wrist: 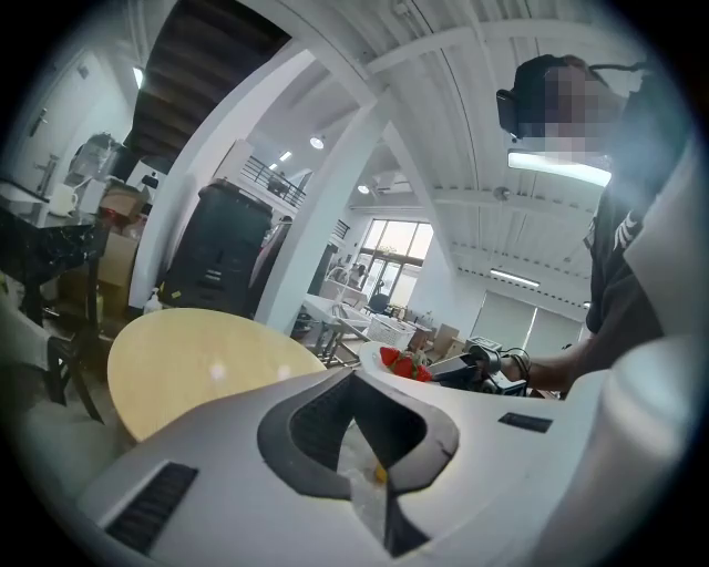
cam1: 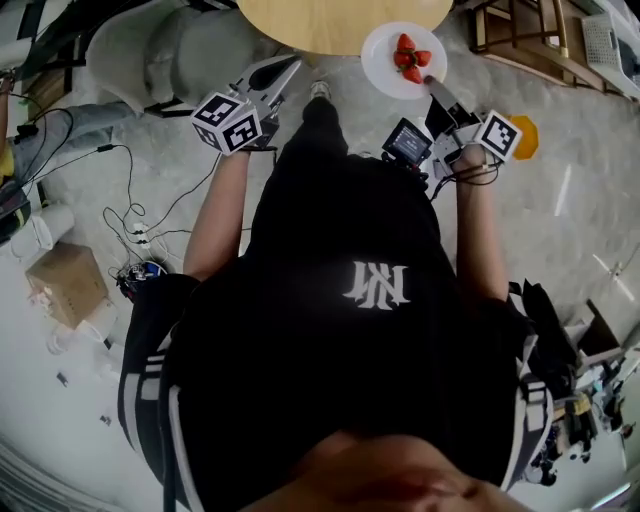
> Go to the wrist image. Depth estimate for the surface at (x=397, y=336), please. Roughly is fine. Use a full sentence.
From the lens, the surface at (x=397, y=336) is about 104 centimetres away.
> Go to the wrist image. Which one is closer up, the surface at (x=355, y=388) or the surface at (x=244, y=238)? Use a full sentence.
The surface at (x=355, y=388) and the surface at (x=244, y=238) differ in depth, and the closer of them is the surface at (x=355, y=388).
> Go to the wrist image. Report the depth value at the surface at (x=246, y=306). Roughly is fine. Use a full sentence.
The depth of the surface at (x=246, y=306) is 105 centimetres.
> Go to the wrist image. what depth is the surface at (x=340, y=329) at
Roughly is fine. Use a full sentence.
The surface at (x=340, y=329) appears at a camera distance of 99 centimetres.
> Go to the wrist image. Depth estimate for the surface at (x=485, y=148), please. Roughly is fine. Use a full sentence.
The distance between the camera and the surface at (x=485, y=148) comes out to 119 centimetres.
